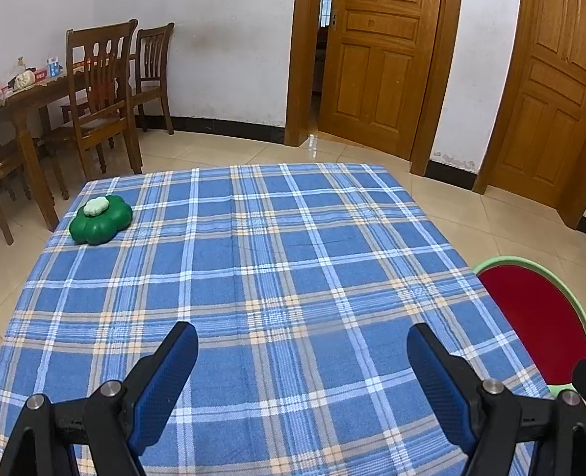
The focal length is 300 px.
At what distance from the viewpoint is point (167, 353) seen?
0.09 metres

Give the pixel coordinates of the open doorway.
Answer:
(319,75)

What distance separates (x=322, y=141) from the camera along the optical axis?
218.9 centimetres

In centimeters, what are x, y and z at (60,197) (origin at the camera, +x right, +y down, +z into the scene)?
(-147.5, -26.0, 147.6)

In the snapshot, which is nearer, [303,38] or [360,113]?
[303,38]

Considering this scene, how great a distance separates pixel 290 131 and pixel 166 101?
1.03 meters

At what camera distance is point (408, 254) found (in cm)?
35.1

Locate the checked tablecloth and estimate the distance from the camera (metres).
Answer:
(260, 292), 0.296 metres

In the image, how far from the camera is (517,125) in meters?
1.55

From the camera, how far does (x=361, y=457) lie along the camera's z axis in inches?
6.74

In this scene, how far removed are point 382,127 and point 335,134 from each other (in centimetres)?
39.9

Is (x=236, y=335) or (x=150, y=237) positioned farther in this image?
(x=150, y=237)

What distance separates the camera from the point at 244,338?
253 mm

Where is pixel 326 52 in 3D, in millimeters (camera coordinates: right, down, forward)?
(242, -1400, 1960)

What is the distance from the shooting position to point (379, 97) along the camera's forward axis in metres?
1.92

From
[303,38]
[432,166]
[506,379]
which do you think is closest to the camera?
[506,379]

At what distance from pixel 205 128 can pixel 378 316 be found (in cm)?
229.4

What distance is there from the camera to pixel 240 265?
12.75 inches

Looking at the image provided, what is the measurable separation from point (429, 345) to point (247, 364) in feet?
0.59
